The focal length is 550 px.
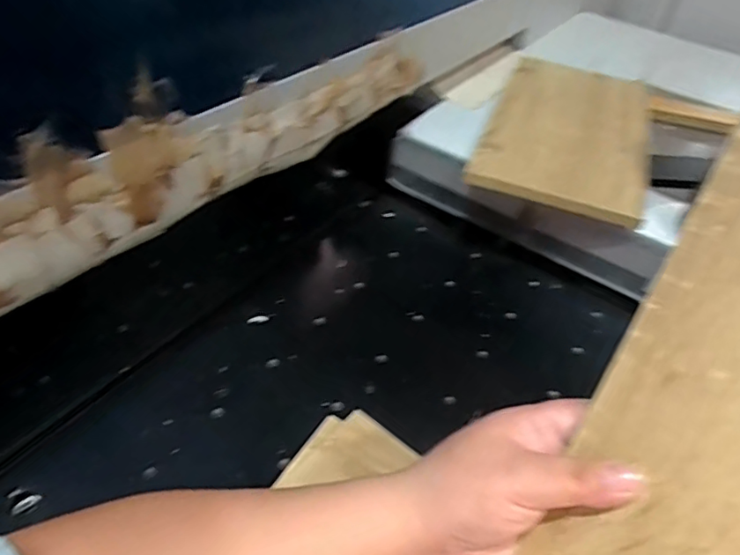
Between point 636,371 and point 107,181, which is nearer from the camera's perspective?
point 636,371

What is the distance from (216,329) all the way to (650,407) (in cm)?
46.0

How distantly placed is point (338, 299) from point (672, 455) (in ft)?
1.474

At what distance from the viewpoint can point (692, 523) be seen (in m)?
0.227

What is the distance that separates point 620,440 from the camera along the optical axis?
0.252 metres

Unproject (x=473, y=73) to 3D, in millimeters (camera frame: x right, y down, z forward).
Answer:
(164, -323, 874)

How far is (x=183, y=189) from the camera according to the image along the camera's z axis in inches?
17.89

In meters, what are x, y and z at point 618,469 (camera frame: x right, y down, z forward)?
(0.112, 0.086, 0.247)

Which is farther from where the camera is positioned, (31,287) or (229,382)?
(229,382)

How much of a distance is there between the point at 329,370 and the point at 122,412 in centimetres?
19.9

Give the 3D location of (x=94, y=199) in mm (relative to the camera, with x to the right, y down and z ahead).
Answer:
(-197, -56, 395)

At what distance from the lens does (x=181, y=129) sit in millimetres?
436

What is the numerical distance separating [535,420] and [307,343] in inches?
13.87

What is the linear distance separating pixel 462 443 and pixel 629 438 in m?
0.076

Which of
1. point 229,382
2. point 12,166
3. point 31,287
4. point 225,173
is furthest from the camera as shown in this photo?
point 229,382

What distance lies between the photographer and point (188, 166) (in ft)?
1.458

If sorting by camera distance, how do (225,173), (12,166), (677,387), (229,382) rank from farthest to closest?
1. (229,382)
2. (225,173)
3. (12,166)
4. (677,387)

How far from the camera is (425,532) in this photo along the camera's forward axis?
0.829ft

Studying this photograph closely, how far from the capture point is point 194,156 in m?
0.449

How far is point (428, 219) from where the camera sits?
0.788 meters

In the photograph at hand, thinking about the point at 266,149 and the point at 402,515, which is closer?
the point at 402,515

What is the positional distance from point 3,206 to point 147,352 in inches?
9.93

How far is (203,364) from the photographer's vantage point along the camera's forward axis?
56.3 centimetres
